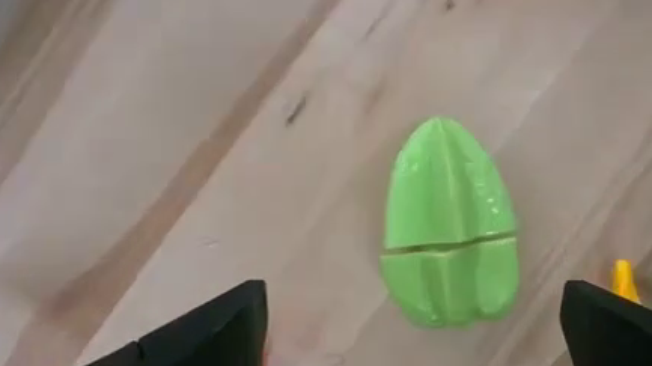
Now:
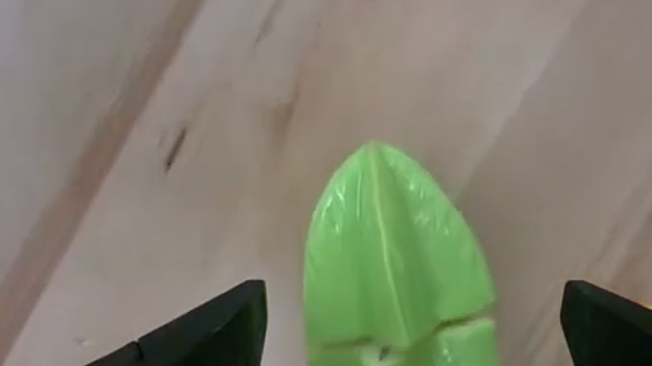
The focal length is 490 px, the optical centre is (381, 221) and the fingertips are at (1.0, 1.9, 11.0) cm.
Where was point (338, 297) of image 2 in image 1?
[412, 214]
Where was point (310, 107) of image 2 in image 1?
[393, 91]
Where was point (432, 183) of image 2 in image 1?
[478, 146]
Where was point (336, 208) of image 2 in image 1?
[412, 155]
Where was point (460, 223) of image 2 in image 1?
[495, 174]
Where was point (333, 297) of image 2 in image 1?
[409, 214]
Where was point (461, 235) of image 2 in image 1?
[496, 182]
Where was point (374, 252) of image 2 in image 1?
[440, 183]
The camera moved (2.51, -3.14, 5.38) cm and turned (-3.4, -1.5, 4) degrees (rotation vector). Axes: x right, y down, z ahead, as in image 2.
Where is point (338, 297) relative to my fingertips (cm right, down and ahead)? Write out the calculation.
In image 1: (412, 214)
Lens distortion: small
Without the rotation = (412, 214) rotated by (3.4, 1.5, -4) degrees = (423, 182)
Shift in y = 182 − 297 = -115 px
Pixels from centre = 182 − 221 = -39 px
Depth = (focal length × move down − pixels from centre × move ahead) ÷ shift = (490 × (-3.14) − (-39) × 5.38) ÷ (-115) = (-1538.6 − (-209.82)) ÷ (-115) = -1328.78 ÷ (-115) = 11.6 cm
Right of the camera = (x − centre x) × depth ÷ focal length = (338 − 381) × 11.6 ÷ 490 = -1.0 cm
Down from the camera = (y − centre y) × depth ÷ focal length = (297 − 221) × 11.6 ÷ 490 = 1.8 cm
Offset = (right, down, depth) − fingertips = (-1.0, 1.8, 11.6) − (1.0, 1.9, 11.0) = (-2.0, -0.1, 0.6) cm
If I closed now, would that point be between the fingertips? maybe
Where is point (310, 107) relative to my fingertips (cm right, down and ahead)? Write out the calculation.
In image 1: (393, 91)
Lens distortion: small
Without the rotation = (393, 91) rotated by (3.4, 1.5, -4) degrees = (396, 58)
Shift in x = 396 − 310 = 86 px
Pixels from centre = 396 − 381 = 15 px
Depth = (focal length × move right − pixels from centre × move ahead) ÷ shift = (490 × 2.51 − 15 × 5.38) ÷ 86 = (1229.9 − 80.7) ÷ 86 = 1149.2 ÷ 86 = 13.4 cm
Right of the camera = (x − centre x) × depth ÷ focal length = (310 − 381) × 13.4 ÷ 490 = -1.9 cm
Down from the camera = (y − centre y) × depth ÷ focal length = (107 − 221) × 13.4 ÷ 490 = -3.1 cm
Offset = (right, down, depth) − fingertips = (-1.9, -3.1, 13.4) − (1.0, 1.9, 11.0) = (-2.9, -5.0, 2.4) cm
If I closed now, would that point be between the fingertips? no
